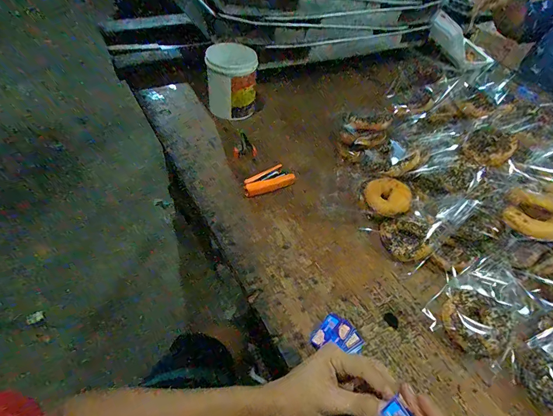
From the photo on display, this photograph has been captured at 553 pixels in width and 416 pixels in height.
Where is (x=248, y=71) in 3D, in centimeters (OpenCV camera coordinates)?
(-5.9, -29.3, 70.9)

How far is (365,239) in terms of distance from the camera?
56.6 cm

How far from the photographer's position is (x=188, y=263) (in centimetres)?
48.3

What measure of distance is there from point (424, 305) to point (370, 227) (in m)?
0.15

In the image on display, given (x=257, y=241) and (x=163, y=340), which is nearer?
(x=163, y=340)

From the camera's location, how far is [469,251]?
528mm

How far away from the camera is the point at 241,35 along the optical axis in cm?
74.8

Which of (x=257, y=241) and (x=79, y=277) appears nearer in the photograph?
(x=79, y=277)

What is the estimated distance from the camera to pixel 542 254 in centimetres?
51.0

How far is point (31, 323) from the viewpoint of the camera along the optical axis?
0.34 meters

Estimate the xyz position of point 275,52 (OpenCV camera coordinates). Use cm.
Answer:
(-0.2, -39.5, 83.6)

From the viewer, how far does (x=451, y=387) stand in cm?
42.3

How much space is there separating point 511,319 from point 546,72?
1.11m

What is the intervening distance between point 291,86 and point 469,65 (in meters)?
0.64

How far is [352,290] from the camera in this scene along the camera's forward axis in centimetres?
50.3

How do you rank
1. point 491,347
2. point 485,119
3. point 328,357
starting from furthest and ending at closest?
1. point 485,119
2. point 491,347
3. point 328,357

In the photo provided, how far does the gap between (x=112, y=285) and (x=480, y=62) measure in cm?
124.3

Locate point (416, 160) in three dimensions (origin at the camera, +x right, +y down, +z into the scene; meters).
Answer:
(0.266, -0.091, 0.619)

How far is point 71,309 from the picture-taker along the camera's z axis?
14.48 inches

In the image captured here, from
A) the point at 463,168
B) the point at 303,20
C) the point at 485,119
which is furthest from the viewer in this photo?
the point at 303,20

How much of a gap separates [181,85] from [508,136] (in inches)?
27.45

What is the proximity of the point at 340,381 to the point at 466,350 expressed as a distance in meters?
0.23

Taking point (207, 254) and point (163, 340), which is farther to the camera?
point (207, 254)
